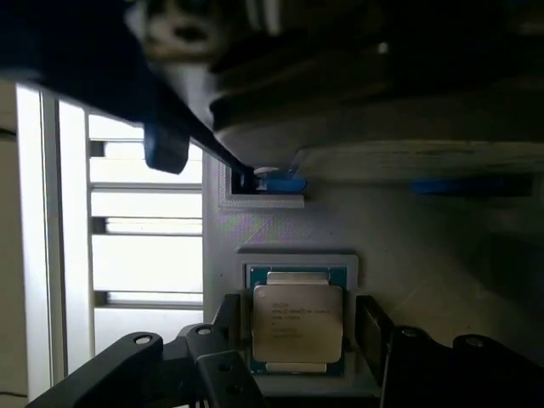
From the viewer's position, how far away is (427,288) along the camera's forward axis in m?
0.166

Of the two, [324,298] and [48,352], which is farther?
[48,352]

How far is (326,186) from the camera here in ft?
0.535

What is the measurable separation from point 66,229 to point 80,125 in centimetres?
5.4

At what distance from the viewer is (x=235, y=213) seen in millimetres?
164

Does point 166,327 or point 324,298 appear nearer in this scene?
point 324,298

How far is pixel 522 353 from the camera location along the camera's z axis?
168 mm

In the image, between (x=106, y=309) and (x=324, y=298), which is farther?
(x=106, y=309)

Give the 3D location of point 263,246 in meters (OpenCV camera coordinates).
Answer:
(-0.004, 0.019, 0.165)

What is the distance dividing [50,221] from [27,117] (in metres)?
0.054

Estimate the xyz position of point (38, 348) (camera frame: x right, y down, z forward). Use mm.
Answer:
(-124, 75, 176)

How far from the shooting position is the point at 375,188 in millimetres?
163

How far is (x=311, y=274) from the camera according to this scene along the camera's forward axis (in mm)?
155

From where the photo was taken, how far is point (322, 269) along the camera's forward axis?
15.6 cm

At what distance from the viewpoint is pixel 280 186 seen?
153 millimetres

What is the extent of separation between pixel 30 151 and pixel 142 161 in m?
0.057

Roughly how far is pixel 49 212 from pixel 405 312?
19.0 centimetres

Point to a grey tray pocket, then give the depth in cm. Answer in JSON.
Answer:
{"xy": [298, 257], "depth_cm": 15.5}
